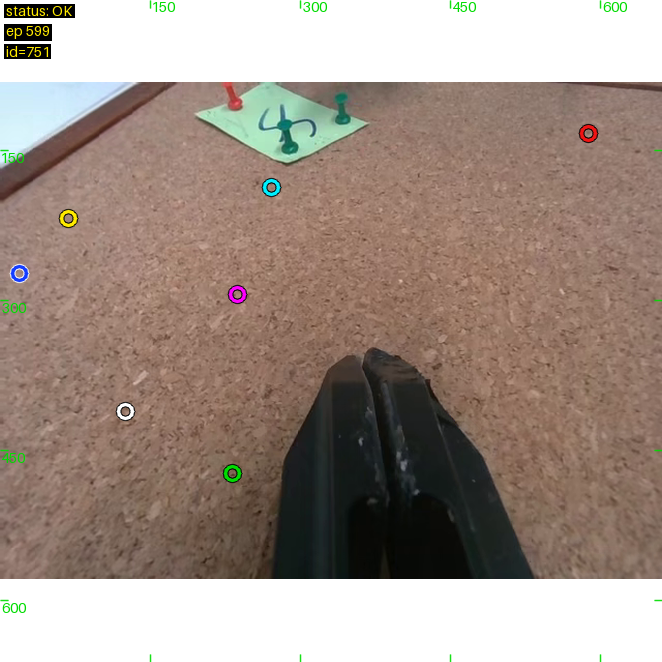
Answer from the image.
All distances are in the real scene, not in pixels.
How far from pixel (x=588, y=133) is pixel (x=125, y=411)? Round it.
Roughly 21 cm in a straight line.
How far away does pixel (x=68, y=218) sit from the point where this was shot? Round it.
Its depth is about 15 cm.
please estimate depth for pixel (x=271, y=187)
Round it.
About 16 cm from the camera.
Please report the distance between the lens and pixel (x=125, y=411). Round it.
Pixel (x=125, y=411) sits about 10 cm away.
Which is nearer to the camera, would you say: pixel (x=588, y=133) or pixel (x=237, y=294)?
pixel (x=237, y=294)
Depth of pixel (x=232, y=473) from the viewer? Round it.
The depth is 9 cm.
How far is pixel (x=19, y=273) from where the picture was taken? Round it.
It's 14 cm away.
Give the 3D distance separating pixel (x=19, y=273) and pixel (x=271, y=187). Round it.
That's roughly 9 cm.
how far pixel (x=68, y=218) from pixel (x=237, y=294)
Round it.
Looks like 8 cm.
